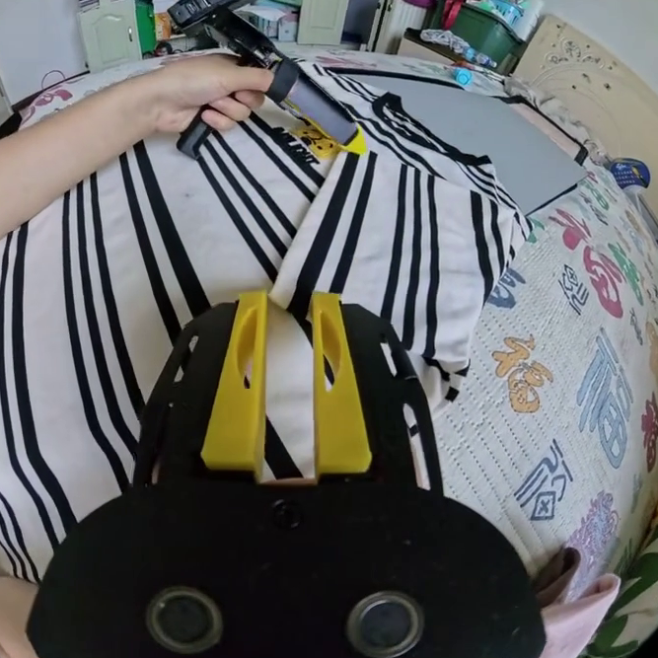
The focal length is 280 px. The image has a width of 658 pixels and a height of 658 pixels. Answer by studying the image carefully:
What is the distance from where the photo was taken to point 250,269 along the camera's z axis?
0.625 feet

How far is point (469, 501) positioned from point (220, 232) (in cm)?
27.3

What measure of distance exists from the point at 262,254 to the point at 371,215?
10.4cm

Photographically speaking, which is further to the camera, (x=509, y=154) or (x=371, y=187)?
(x=509, y=154)

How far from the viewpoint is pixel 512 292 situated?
25.2 centimetres

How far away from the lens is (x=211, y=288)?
0.590 ft

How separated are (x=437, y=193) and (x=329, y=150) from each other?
128 mm

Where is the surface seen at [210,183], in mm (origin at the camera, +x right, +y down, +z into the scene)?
(-107, -134, 219)

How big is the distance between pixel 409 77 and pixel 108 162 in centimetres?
77.0

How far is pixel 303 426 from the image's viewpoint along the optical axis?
0.533 ft

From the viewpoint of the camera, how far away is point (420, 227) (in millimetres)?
238

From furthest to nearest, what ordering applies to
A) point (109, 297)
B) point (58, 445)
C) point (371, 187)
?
1. point (371, 187)
2. point (109, 297)
3. point (58, 445)

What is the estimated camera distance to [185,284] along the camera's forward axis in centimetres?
17.6

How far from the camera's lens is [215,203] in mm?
210

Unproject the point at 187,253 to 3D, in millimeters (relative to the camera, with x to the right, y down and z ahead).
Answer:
(-105, -56, 186)

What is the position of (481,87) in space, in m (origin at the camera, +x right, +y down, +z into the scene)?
(0.685, -0.959, 0.794)

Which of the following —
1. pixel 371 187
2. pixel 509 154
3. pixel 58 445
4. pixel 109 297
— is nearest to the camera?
pixel 58 445

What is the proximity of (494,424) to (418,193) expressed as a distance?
0.222 m

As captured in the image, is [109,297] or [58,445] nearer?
[58,445]

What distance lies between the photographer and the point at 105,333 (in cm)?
15.0

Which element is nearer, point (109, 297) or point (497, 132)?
point (109, 297)

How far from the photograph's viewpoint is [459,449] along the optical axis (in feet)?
0.588

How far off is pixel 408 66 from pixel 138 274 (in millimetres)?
1014
